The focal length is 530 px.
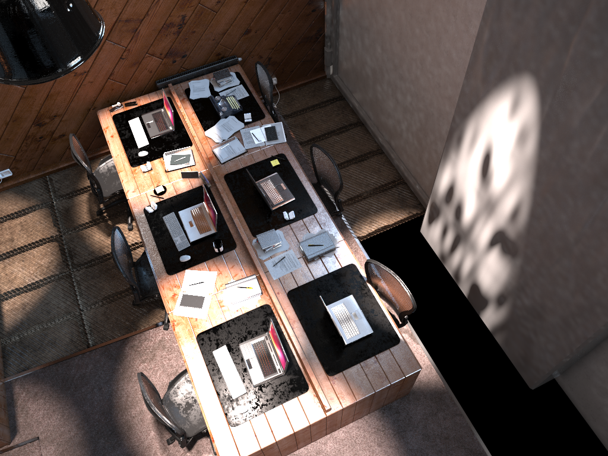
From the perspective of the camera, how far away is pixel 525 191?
147 inches

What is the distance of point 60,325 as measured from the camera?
5377 millimetres

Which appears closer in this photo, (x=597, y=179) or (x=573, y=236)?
(x=597, y=179)

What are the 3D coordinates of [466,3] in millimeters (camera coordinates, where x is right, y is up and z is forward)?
(1258, 1734, 4064)

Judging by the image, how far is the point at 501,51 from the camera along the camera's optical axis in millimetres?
3416

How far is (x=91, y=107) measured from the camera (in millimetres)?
6026

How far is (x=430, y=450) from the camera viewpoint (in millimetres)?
4616

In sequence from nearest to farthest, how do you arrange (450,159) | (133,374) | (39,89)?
(450,159), (133,374), (39,89)

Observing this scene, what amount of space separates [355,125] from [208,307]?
10.8ft

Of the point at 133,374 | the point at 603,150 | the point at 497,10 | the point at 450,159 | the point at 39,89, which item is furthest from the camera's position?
the point at 39,89

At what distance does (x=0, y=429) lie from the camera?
4.67 meters

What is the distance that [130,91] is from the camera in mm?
6093

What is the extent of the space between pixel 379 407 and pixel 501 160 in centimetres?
241

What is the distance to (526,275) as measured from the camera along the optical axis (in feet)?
13.5

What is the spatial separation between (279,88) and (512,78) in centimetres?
407

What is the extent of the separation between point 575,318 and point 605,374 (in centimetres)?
85

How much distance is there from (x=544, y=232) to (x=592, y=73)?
4.09 feet

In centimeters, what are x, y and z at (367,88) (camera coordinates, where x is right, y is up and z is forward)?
(76, 169, 635)

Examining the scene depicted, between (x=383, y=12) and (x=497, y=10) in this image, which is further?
(x=383, y=12)

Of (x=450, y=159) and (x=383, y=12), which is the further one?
(x=383, y=12)

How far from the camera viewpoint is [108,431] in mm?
4790

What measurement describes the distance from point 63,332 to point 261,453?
252cm

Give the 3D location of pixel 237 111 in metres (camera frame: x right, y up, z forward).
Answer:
(-0.74, 1.29, 5.84)
